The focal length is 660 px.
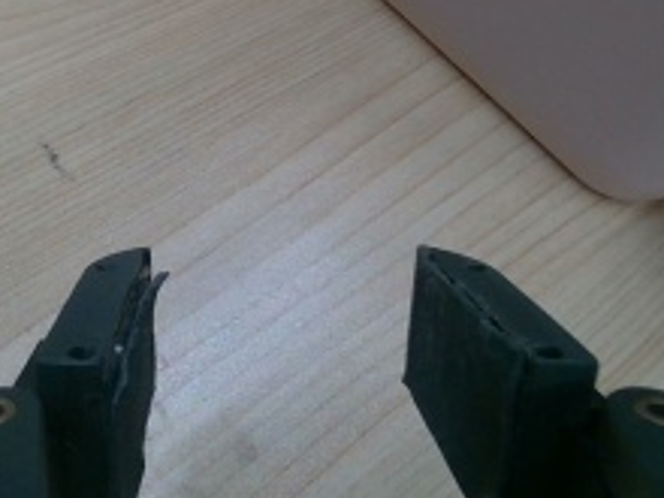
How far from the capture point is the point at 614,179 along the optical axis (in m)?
0.197

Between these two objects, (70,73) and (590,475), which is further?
(70,73)

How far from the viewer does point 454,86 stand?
21.4 centimetres

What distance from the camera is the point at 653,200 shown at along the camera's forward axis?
20.8 cm

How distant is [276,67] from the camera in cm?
20.8

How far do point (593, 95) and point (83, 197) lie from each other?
0.461ft

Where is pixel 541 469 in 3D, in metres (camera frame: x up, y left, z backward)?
(-0.025, -0.023, -0.080)

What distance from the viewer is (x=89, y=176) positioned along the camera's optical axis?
0.604 ft

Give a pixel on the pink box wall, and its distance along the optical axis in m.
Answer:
[617,22], 0.169 m

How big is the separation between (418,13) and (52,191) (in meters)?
0.125

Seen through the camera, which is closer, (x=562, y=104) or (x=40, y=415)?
(x=40, y=415)

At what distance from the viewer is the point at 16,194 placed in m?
0.178

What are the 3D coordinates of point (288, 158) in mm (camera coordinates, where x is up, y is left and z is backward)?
(27, 14, -196)

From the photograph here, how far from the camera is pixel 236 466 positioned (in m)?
0.160

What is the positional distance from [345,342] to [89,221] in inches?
3.12

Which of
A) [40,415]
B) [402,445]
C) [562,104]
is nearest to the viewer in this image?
[40,415]

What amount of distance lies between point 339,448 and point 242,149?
89 mm

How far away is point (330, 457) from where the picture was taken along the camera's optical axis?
0.540 ft
